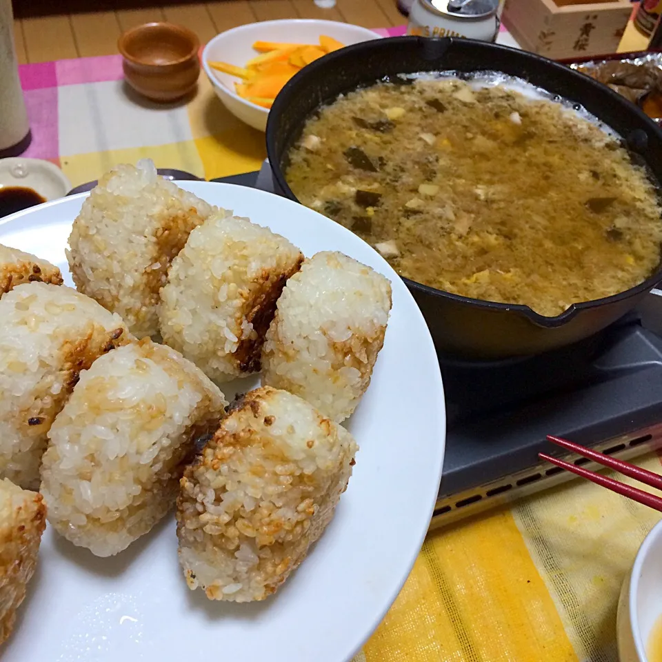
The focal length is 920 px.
- How far do you reckon the small wooden bowl seen at (161, 60) is from the grilled rice ball seen at (126, 445)? Round it.
- 15 inches
- How about the small wooden bowl seen at (161, 60), does it exceed 1.3 inches across?
- yep
- Tell which is farther away: the grilled rice ball seen at (126, 445) or the small wooden bowl seen at (161, 60).
- the small wooden bowl
